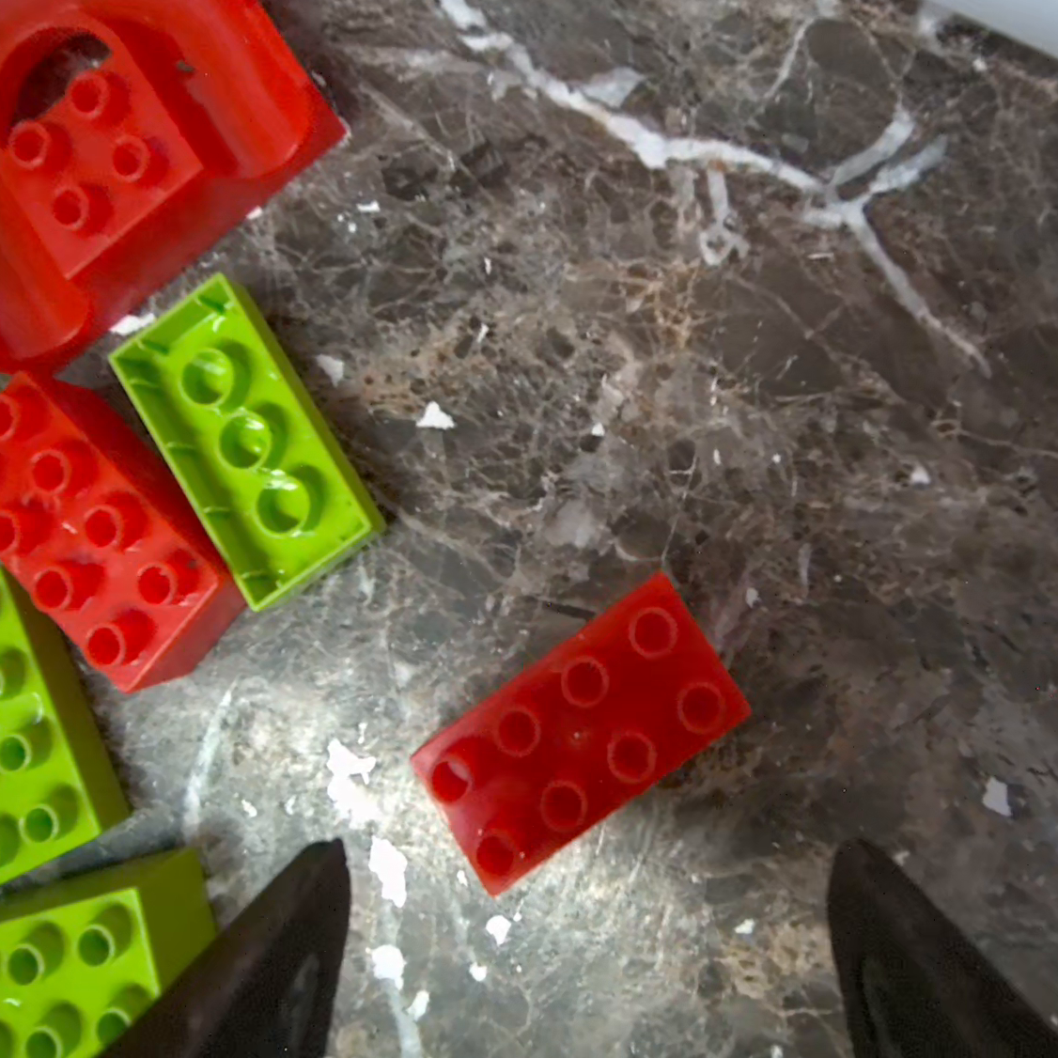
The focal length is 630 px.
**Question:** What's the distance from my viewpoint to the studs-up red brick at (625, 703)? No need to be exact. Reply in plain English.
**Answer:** That's 12 cm.

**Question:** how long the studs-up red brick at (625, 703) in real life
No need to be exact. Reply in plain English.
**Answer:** About 6 cm.

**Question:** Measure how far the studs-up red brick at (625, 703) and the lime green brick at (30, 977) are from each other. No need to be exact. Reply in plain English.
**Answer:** I'd say 14 cm.

